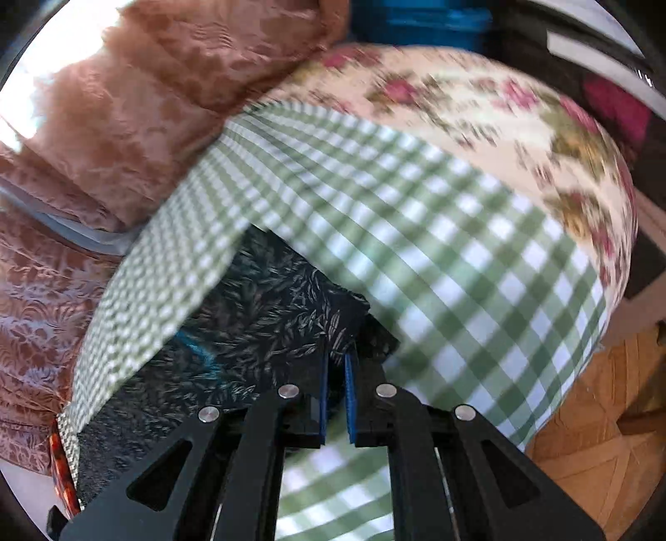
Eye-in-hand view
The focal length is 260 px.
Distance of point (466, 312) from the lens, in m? Estimated at 0.130 m.
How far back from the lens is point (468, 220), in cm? Point (468, 220) sits about 15.3 cm away.
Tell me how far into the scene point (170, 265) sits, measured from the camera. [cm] Somewhere near 30.1 cm.
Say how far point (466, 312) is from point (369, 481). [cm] 11.4 cm or so.
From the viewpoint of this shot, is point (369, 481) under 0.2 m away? Yes.
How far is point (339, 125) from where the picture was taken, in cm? Maybe 25.5 cm.
